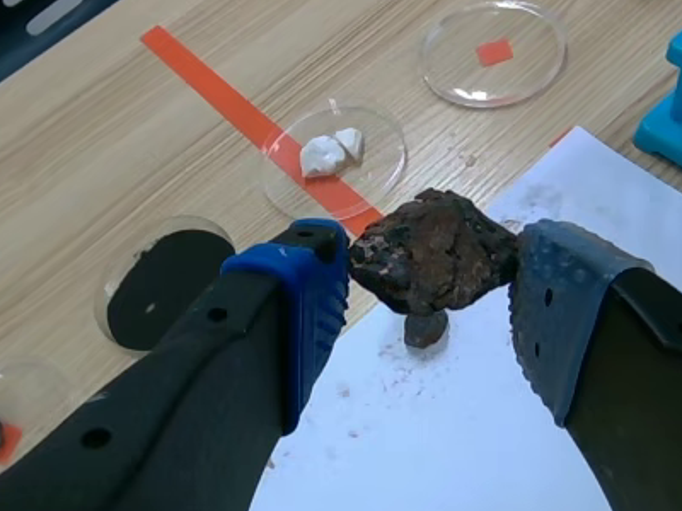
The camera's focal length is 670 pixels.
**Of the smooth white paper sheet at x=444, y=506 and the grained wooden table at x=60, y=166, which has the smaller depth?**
smooth white paper sheet

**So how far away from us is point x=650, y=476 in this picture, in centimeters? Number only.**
10.0

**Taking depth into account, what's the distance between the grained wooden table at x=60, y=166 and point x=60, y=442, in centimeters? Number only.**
43.8

